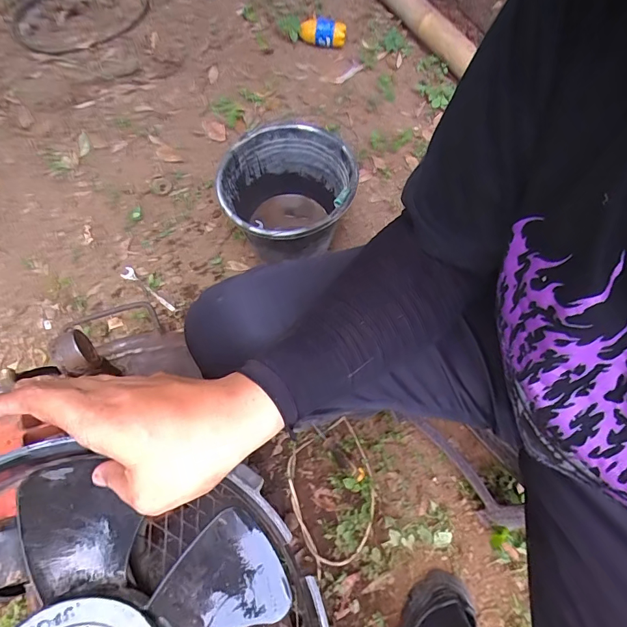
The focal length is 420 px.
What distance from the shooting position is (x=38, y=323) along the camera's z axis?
0.897m

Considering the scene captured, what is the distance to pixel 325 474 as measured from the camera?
0.801 metres

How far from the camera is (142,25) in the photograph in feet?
3.205

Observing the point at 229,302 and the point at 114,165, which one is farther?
the point at 114,165

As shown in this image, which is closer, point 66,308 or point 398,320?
point 398,320

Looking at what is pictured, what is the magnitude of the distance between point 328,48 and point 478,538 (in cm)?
111.4

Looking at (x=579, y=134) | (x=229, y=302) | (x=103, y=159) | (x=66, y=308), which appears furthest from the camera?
(x=103, y=159)

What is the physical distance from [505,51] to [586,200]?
3.94 inches

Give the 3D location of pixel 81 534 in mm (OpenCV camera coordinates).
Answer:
(-156, 148, 281)

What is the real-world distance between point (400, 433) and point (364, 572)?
0.816ft

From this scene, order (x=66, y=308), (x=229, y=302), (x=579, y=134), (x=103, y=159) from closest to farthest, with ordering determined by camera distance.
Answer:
(x=579, y=134) → (x=229, y=302) → (x=66, y=308) → (x=103, y=159)

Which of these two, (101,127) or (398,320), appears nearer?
(398,320)

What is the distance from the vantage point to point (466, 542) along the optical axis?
0.758 metres

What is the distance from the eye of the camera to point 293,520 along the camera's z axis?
763 millimetres

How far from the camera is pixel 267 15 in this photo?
98.5 cm

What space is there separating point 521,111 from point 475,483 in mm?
664

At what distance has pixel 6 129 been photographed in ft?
3.362

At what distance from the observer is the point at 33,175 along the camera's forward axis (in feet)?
3.285

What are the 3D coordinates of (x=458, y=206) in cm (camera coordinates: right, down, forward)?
(10.6, -7.9, 30.7)

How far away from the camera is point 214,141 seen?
3.428 ft

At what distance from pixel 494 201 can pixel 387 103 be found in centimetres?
85.0

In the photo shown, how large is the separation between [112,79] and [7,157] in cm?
31.7

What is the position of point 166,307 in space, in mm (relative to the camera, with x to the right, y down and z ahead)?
(-324, -14, 922)
